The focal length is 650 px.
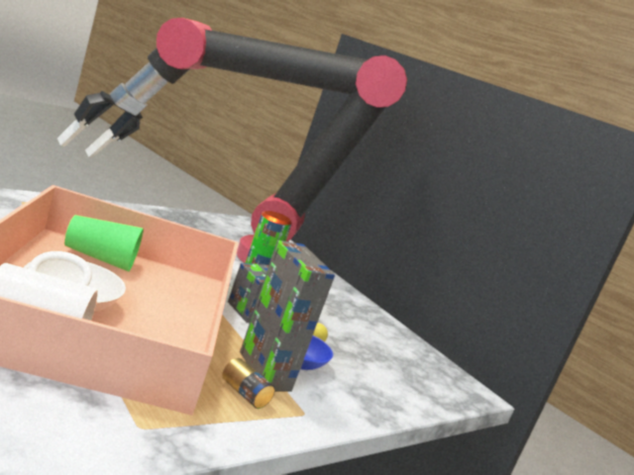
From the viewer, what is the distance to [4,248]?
0.891 metres

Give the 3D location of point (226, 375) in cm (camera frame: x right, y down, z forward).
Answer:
(-10.9, 16.6, 79.2)

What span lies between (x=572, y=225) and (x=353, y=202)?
50.3cm

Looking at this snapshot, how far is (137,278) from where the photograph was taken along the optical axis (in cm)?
99.6

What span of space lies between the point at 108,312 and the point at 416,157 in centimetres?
67.1

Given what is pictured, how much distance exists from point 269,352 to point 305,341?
47 millimetres

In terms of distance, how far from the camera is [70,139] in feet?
4.016

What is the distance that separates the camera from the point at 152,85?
1.200 metres

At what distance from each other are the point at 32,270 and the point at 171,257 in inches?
12.97

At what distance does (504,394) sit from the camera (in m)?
1.092

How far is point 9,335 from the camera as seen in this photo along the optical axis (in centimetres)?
68.3

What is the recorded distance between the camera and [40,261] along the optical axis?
0.771 metres

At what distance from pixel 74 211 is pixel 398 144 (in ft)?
2.049

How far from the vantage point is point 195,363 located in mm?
702

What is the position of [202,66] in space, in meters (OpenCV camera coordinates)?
(-0.211, -0.316, 1.219)

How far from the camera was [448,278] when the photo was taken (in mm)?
1198

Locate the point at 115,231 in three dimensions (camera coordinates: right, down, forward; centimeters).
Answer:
(-29.7, -0.9, 97.8)
